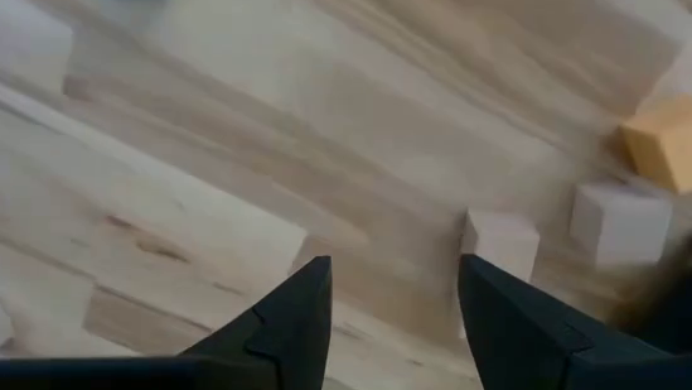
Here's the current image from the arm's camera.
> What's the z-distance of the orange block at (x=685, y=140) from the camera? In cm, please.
16.7
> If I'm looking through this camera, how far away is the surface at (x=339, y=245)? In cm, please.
23.0
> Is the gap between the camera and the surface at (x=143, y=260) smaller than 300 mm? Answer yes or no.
Yes.
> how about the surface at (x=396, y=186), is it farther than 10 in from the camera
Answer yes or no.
No.
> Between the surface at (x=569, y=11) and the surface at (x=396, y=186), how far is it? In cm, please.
11.3
